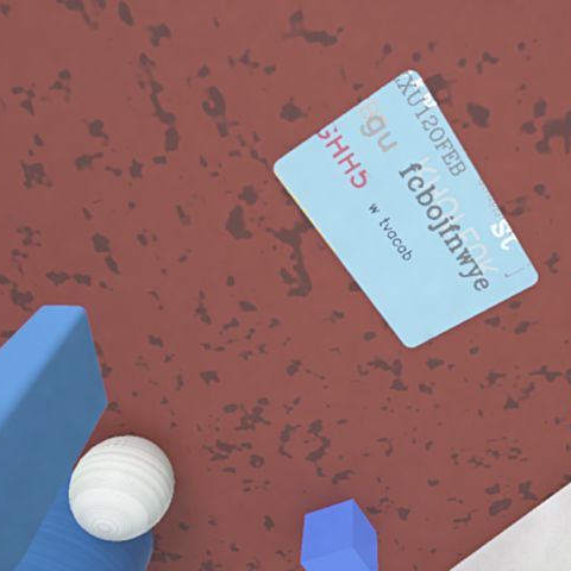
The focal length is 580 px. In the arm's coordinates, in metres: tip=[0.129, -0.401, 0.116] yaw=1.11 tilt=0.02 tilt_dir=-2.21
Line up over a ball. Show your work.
Ball: at (121, 488)
Going straight down, the gripper lands at: (350, 150)
Gap right in the image ≈ -0.082 m
Gap up in the image ≈ -0.120 m
Image right, in the arm's axes = (cos(yaw), sin(yaw)) = (cos(1.11), sin(1.11)) = (0.445, 0.896)
Image up, in the arm's axes = (-sin(yaw), cos(yaw)) = (-0.896, 0.445)
Move = gap right × image right + gap up × image up = -0.082 × (0.445, 0.896) + (-0.120) × (-0.896, 0.445) = (0.071, -0.127) m
New position = tip + move = (0.129, -0.401) + (0.071, -0.127) = (0.200, -0.528) m
Distance to move = √(0.071² + (-0.127)²) = 0.145 m
Lined up already (within 0.02 m)? 0.145 ≥ 0.02, so no
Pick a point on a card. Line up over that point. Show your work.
Card: at (407, 212)
Going straight down, the gripper lands at: (350, 150)
Gap right in the image ≈ 0.019 m
Gap up in the image ≈ -0.021 m
Image right, in the arm's axes = (cos(yaw), sin(yaw)) = (cos(1.11), sin(1.11)) = (0.445, 0.896)
Image up, in the arm's axes = (-sin(yaw), cos(yaw)) = (-0.896, 0.445)
Move = gap right × image right + gap up × image up = 0.019 × (0.445, 0.896) + (-0.021) × (-0.896, 0.445) = (0.027, 0.008) m
New position = tip + move = (0.129, -0.401) + (0.027, 0.008) = (0.156, -0.393) m
Distance to move = √(0.027² + 0.008²) = 0.028 m
Lined up already (within 0.02 m)? 0.028 ≥ 0.02, so no
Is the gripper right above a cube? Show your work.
Cube: at (339, 540)
Going straight down, the gripper lands at: (350, 150)
Gap right in the image ≈ -0.001 m
Gap up in the image ≈ -0.162 m
Image right, in the arm's axes = (cos(yaw), sin(yaw)) = (cos(1.11), sin(1.11)) = (0.445, 0.896)
Image up, in the arm's axes = (-sin(yaw), cos(yaw)) = (-0.896, 0.445)
Move = gap right × image right + gap up × image up = -0.001 × (0.445, 0.896) + (-0.162) × (-0.896, 0.445) = (0.145, -0.073) m
New position = tip + move = (0.129, -0.401) + (0.145, -0.073) = (0.274, -0.474) m
Distance to move = √(0.145² + (-0.073)²) = 0.162 m
Lined up (within 0.02 m)? 0.162 ≥ 0.02, so no
